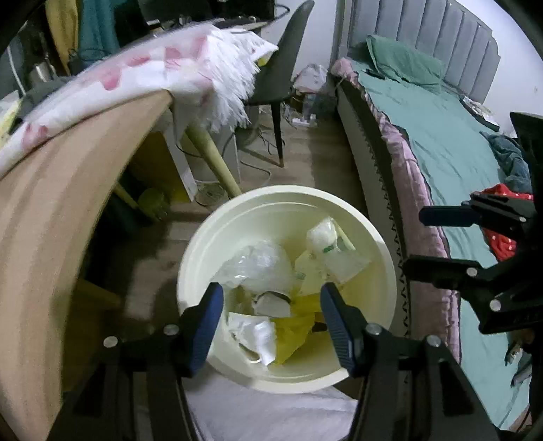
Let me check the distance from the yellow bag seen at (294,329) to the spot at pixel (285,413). about 115 mm
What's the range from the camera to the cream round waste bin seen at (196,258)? about 229 mm
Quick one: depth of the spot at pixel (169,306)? about 725 mm
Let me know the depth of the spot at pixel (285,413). about 172 mm
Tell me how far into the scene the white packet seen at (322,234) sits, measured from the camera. about 247 mm
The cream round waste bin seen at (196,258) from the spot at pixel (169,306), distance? about 655 mm
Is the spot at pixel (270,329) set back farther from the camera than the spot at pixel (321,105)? no
